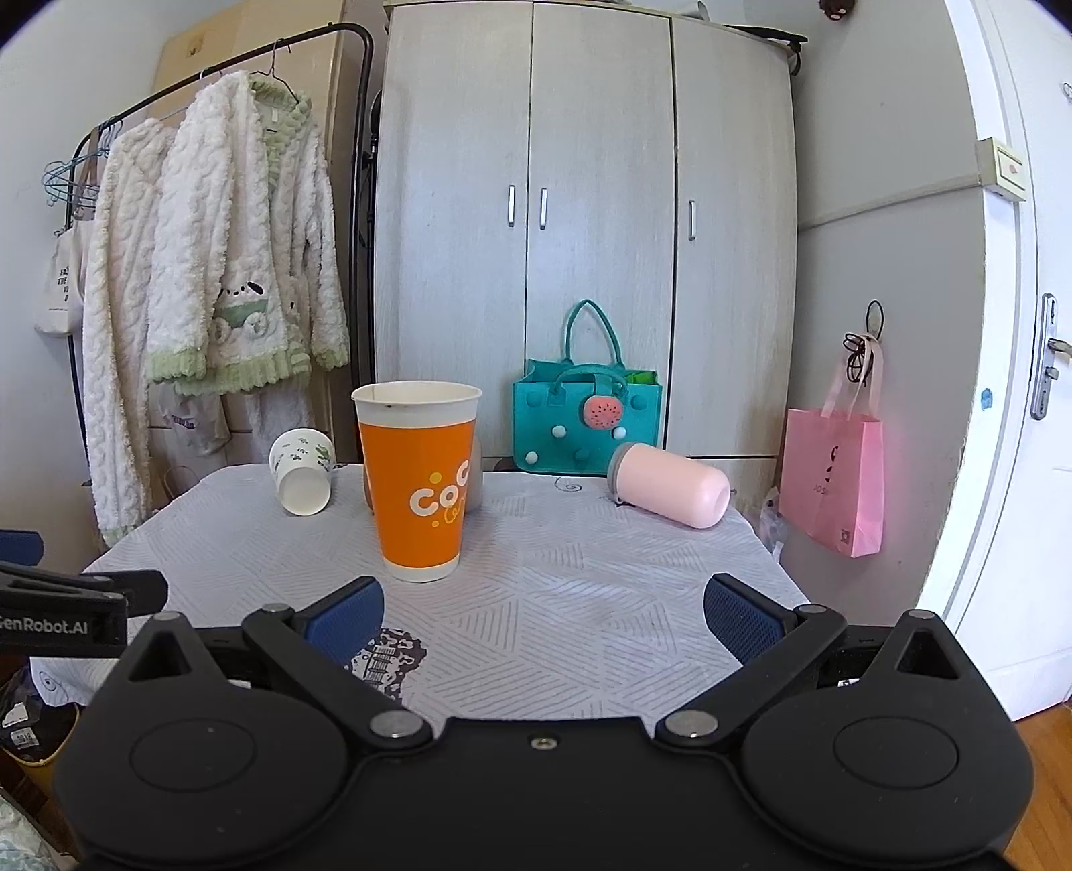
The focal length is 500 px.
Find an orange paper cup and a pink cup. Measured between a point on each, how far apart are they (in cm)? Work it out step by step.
Orange paper cup: at (421, 483), depth ≈ 31.8 cm
Pink cup: at (668, 484), depth ≈ 44.8 cm
Offset in the image plane ≈ 19.6 cm
Depth offset = 44.8 - 31.8 = 13.0 cm
Straight-line distance = √(offset in the image plane² + depth offset²) = √(19.6² + 13.0²) = 23.5 cm
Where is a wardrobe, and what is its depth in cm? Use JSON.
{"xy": [590, 235], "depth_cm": 104.4}
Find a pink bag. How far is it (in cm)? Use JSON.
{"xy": [835, 483], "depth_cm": 87.0}
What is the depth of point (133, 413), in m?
0.772
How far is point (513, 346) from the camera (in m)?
1.112
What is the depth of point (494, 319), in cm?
109.1
